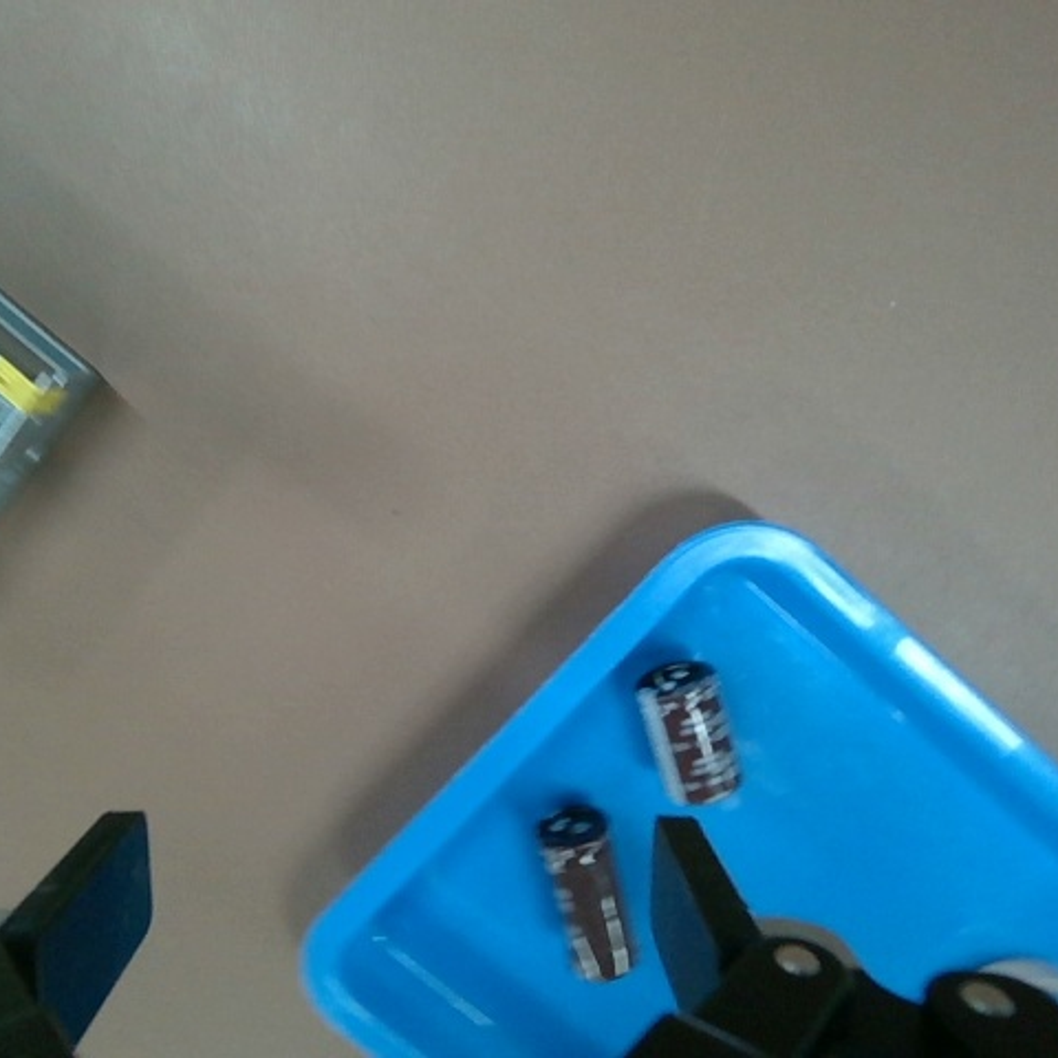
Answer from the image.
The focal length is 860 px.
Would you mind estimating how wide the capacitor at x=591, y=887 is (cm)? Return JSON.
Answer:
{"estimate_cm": 2.5}
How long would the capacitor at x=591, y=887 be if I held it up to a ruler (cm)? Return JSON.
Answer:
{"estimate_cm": 6.7}
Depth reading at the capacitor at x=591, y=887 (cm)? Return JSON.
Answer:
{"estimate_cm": 32.3}
